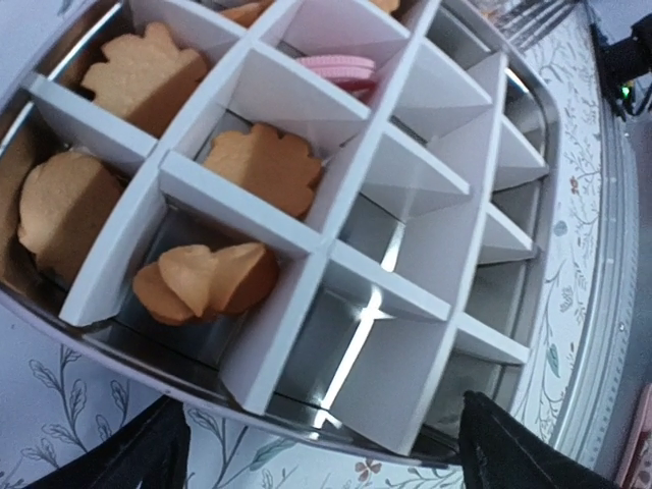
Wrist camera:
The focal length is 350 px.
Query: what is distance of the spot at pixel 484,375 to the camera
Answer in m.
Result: 0.122
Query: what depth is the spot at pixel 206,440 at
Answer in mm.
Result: 115
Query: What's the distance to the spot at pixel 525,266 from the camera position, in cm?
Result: 13.0
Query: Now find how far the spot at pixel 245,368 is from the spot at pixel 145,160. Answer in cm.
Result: 5.8
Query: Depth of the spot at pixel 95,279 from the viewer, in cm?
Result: 6.5
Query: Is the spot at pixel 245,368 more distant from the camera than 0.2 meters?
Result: No.
